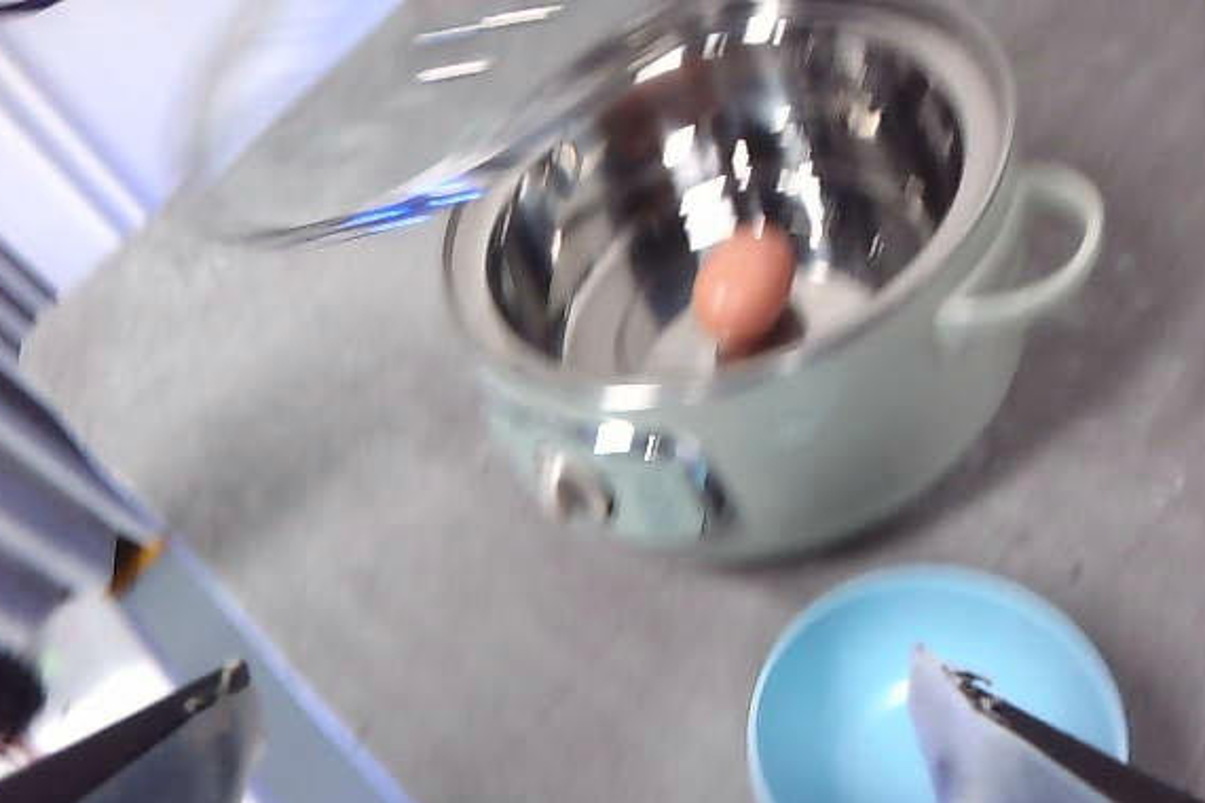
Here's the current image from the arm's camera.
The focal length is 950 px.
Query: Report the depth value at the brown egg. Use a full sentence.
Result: The camera is separated from the brown egg by 41.8 cm.
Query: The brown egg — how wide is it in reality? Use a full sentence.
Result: In reality, the brown egg is 4.2 cm wide.
